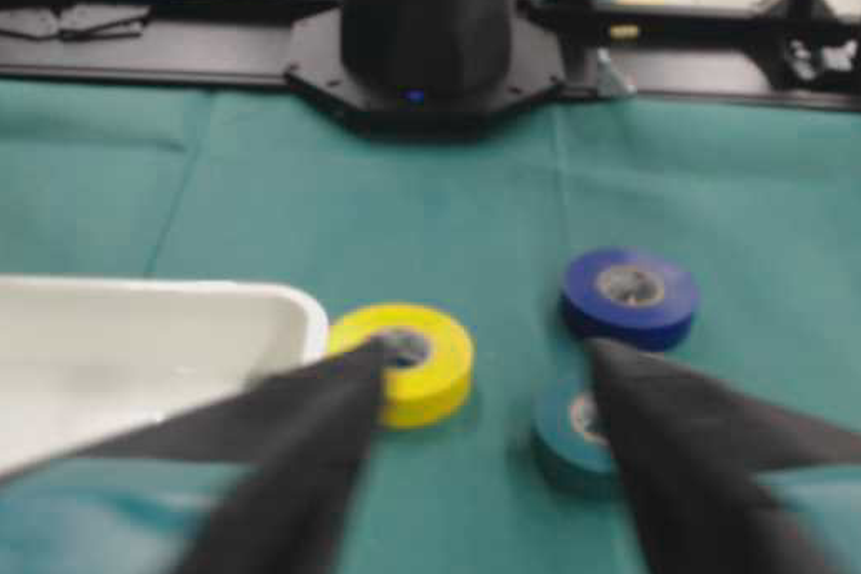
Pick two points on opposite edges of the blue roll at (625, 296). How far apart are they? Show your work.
Actual size ≈ 7.3 cm
Edges: (562, 284), (696, 311)
Apparent size = √((696 − 562)² + (311 − 284)²) = 137 px
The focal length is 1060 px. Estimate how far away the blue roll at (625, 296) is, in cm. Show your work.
Distance from the camera = focal length × actual size ÷ apparent size = 1060 × 7.3 ÷ 137 = 56.5 cm
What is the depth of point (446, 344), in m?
0.532
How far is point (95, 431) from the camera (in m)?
0.484
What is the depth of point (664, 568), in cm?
13.3
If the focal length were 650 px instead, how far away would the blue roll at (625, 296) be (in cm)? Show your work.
Distance from the camera = focal length × actual size ÷ apparent size = 650 × 7.3 ÷ 137 = 34.6 cm
